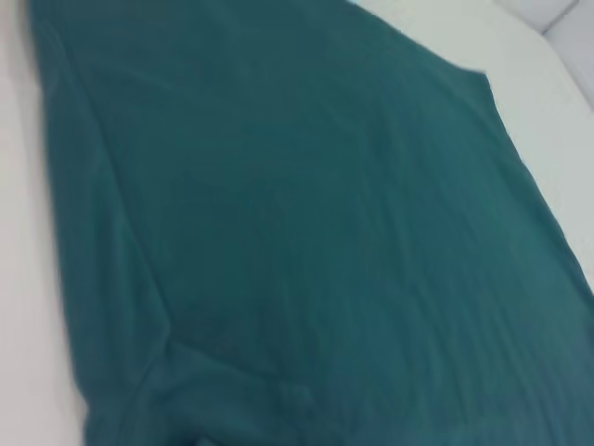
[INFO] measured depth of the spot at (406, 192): 45.5 centimetres
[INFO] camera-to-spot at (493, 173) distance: 57.4 centimetres
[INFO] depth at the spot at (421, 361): 35.0 centimetres
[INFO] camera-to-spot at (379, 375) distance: 32.2 centimetres
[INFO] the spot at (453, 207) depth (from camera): 48.6 centimetres
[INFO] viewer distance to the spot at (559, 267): 53.7 centimetres
